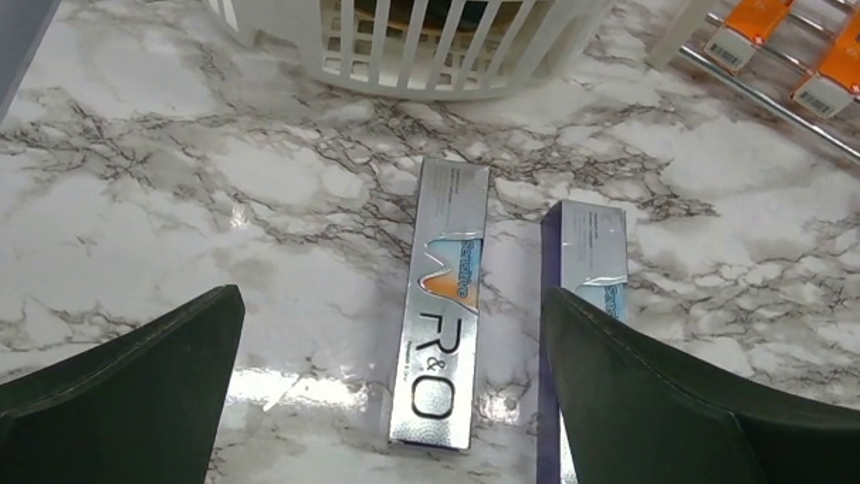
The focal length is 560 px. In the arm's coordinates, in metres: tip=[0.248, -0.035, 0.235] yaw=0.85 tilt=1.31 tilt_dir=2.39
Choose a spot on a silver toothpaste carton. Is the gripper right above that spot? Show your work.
Silver toothpaste carton: pixel (436, 366)
Spot straight below the gripper: (351, 409)
Offset right in the picture ≈ 0.047 m
Offset up in the picture ≈ 0.020 m
Picture right, in the arm's axes = (cos(yaw), sin(yaw)) = (cos(0.85), sin(0.85)) = (0.660, 0.751)
Picture up, in the arm's axes = (-sin(yaw), cos(yaw)) = (-0.751, 0.660)
Move = offset right × picture right + offset up × picture up = 0.047 × (0.660, 0.751) + 0.020 × (-0.751, 0.660) = (0.016, 0.048) m
New position = tip + move = (0.248, -0.035) + (0.016, 0.048) = (0.264, 0.013) m
Length of the move = √(0.016² + 0.048²) = 0.051 m
Lined up (within 0.02 m)? 0.051 ≥ 0.02, so no
